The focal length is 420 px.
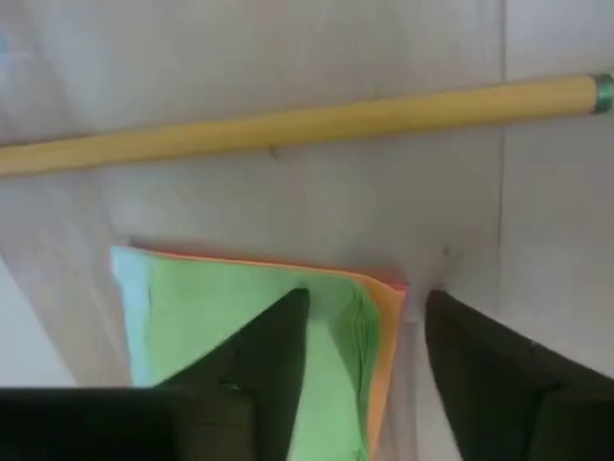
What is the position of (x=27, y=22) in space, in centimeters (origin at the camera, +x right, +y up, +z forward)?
(-5.1, 3.8, 7.7)

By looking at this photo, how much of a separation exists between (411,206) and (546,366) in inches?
1.47

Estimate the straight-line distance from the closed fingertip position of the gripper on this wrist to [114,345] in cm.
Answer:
7.0

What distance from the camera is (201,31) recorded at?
0.074 meters

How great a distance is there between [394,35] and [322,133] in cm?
2.1

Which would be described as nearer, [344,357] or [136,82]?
[136,82]

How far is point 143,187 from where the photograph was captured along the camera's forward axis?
0.090m

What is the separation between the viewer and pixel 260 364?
0.065 metres

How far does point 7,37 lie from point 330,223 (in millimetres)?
70

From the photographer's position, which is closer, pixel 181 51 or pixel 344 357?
pixel 181 51

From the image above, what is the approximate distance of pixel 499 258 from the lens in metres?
0.087

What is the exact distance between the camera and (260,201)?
8.8 cm

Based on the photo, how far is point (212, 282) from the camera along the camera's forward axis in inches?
3.94

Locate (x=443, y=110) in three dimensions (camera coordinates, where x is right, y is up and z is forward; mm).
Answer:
(24, 21, 72)

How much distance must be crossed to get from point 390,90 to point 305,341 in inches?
2.23

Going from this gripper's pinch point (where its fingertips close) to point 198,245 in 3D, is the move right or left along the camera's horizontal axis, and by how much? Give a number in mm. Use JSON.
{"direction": "left", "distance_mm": 41}

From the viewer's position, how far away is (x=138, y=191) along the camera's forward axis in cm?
9.1

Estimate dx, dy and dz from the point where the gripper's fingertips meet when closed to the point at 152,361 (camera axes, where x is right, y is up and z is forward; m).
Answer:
(-0.059, -0.017, 0.008)

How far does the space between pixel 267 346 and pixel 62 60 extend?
0.066 meters

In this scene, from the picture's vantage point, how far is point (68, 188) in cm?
9.3

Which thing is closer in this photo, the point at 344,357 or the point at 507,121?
the point at 507,121

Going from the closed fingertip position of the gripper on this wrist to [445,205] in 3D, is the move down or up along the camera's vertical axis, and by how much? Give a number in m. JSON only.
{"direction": "up", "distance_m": 0.024}

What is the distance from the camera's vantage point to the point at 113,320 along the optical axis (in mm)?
111

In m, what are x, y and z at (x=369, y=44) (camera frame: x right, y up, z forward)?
(0.011, 0.032, 0.071)
